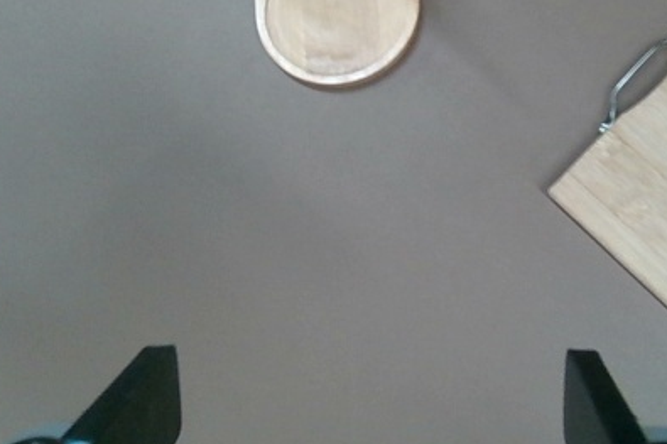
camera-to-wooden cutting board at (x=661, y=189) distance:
47.6 cm
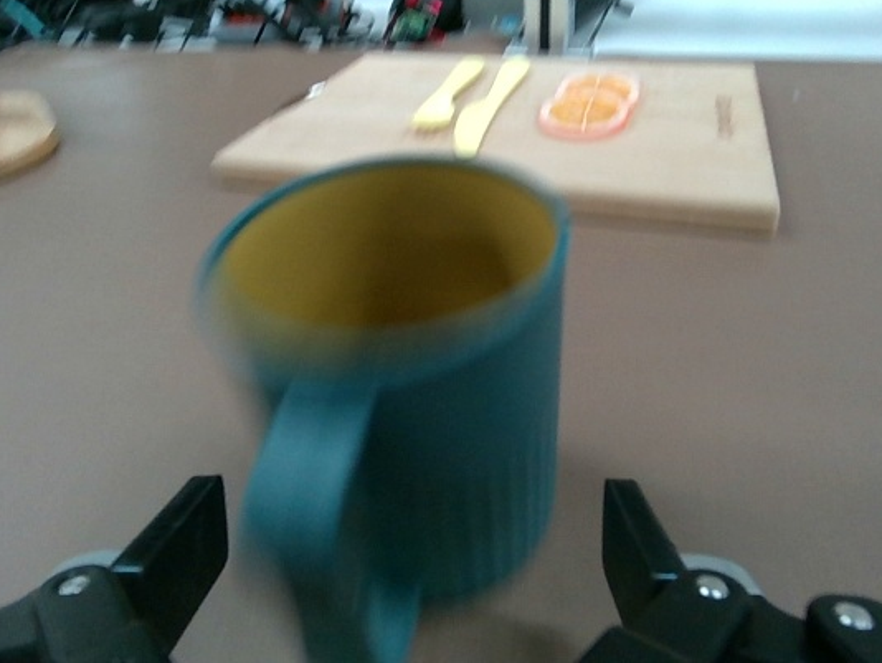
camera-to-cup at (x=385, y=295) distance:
19.5 cm
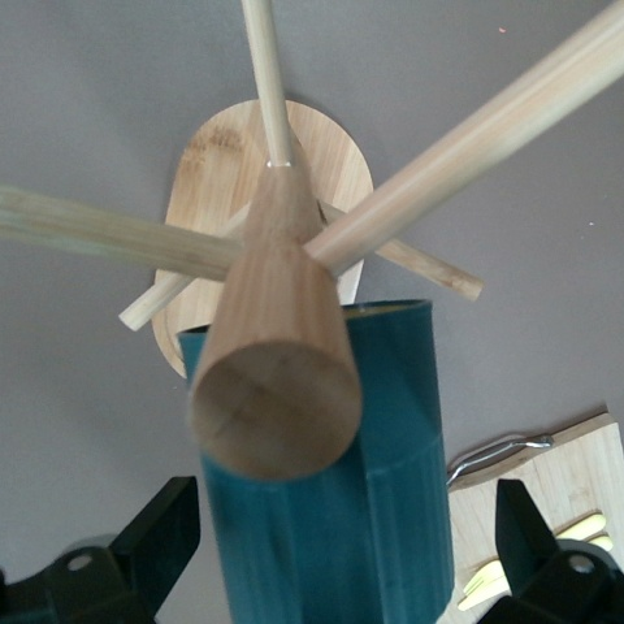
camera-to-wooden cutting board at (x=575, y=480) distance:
47.8 cm
